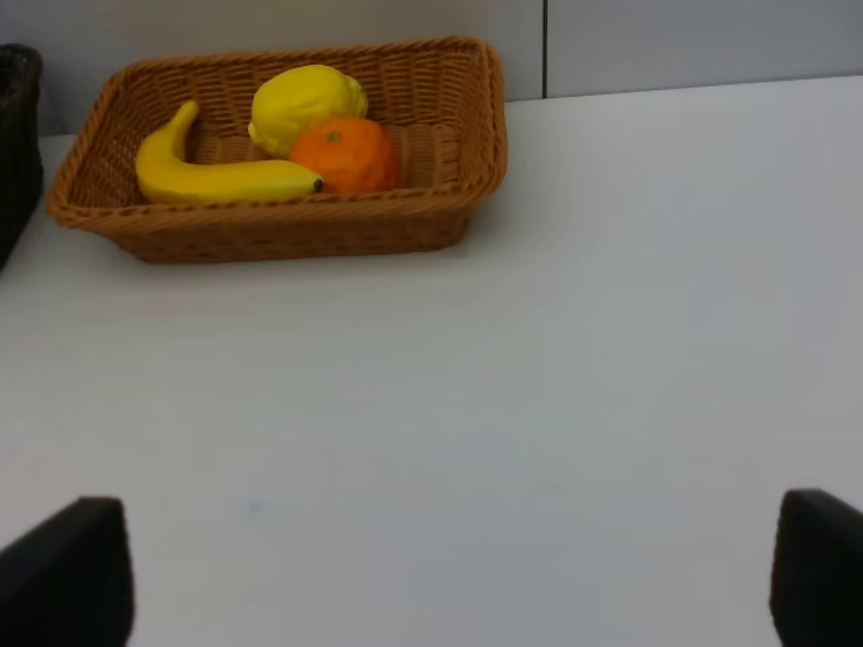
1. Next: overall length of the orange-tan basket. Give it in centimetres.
29.9
